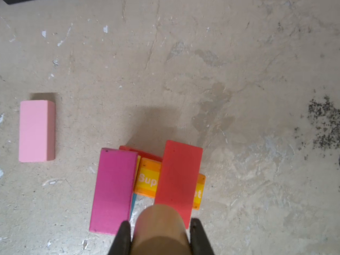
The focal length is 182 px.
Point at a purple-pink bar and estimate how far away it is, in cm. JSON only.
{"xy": [113, 189], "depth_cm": 14.0}
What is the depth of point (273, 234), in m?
0.197
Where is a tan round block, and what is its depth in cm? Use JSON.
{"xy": [160, 250], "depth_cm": 7.4}
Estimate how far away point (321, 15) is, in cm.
21.8
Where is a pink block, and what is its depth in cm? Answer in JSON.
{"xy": [36, 130], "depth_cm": 18.8}
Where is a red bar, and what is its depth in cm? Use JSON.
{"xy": [178, 175], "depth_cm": 14.2}
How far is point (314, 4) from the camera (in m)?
0.219
